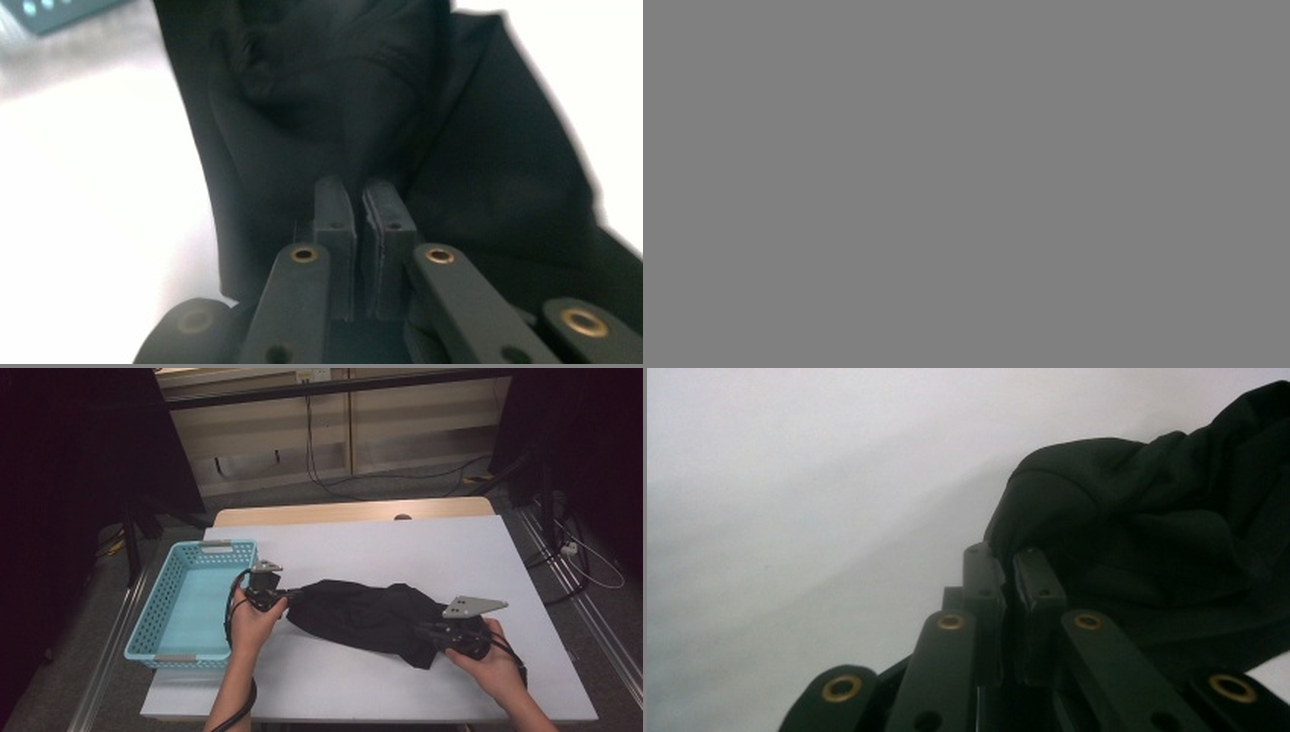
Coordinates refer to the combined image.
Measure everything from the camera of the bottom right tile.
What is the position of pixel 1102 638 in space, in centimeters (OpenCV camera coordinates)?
(2.7, 1.8, 6.6)

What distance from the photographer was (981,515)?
183 mm

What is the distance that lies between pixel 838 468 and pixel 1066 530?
123 millimetres

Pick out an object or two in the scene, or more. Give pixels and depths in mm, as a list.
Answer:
- cloth (1042, 511): 136 mm

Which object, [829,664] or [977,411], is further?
[977,411]

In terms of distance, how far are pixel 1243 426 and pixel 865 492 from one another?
202 millimetres

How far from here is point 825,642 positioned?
0.442 feet

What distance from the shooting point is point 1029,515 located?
0.132m

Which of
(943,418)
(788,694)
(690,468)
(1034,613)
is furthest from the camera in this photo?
(943,418)

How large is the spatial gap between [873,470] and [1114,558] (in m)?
0.136

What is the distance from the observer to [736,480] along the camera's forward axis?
0.160m

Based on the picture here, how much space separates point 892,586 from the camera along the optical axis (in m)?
0.152

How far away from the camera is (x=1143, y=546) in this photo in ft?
0.549

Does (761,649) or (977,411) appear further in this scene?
(977,411)

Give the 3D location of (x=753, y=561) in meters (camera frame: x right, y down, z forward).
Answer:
(-0.094, 0.005, 0.144)

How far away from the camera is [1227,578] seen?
16.7 cm

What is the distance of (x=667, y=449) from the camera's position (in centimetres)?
16.1

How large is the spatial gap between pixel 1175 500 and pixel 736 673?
214mm
